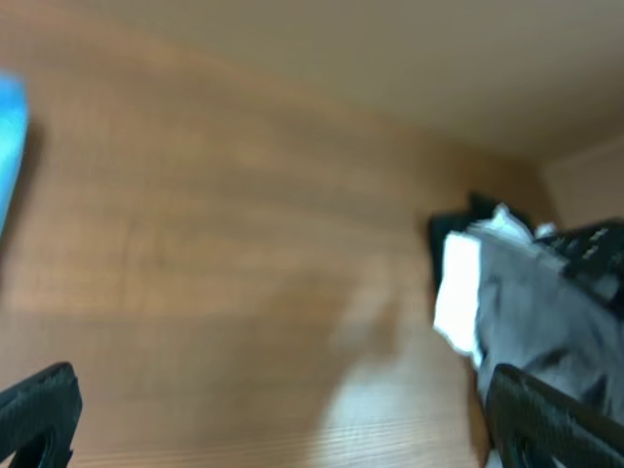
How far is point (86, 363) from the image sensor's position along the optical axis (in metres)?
0.356

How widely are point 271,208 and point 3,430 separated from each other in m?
0.480

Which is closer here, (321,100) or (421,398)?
(421,398)

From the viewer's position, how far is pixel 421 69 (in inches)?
26.95

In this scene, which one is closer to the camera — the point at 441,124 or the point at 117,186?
the point at 117,186

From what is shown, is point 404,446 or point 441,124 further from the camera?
point 441,124

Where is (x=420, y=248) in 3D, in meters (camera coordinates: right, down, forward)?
(0.168, 0.023, 0.672)

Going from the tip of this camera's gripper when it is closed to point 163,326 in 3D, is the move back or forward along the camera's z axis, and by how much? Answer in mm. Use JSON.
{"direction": "forward", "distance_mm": 311}

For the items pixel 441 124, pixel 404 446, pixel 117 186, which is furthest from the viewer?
pixel 441 124

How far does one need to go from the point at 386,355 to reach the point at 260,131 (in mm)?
345

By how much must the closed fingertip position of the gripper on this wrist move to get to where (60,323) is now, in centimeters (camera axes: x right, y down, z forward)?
(-21.6, 4.5, 26.3)

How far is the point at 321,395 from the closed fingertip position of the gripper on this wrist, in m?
0.404

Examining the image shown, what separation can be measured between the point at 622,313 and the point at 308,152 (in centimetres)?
42.5

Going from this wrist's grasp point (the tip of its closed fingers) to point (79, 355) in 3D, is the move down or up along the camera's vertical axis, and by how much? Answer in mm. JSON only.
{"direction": "down", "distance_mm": 73}

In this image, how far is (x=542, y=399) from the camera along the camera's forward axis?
0.078m

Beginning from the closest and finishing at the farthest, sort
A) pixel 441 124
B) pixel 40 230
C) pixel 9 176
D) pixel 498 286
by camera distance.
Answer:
1. pixel 9 176
2. pixel 40 230
3. pixel 498 286
4. pixel 441 124

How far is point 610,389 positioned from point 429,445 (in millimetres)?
383

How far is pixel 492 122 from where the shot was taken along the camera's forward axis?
0.846 metres

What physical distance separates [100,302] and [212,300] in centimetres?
11.1

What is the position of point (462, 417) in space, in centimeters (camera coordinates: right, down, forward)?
(19.9, 24.6, 57.2)

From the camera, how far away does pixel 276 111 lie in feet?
2.054

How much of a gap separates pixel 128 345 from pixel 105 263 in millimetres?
83

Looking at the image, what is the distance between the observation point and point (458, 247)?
2.176 ft

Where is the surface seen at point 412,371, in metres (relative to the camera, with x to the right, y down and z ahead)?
(0.131, 0.179, 0.558)

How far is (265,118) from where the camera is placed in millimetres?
607

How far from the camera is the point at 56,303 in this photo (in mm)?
363

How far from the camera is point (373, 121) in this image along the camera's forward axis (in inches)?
29.52
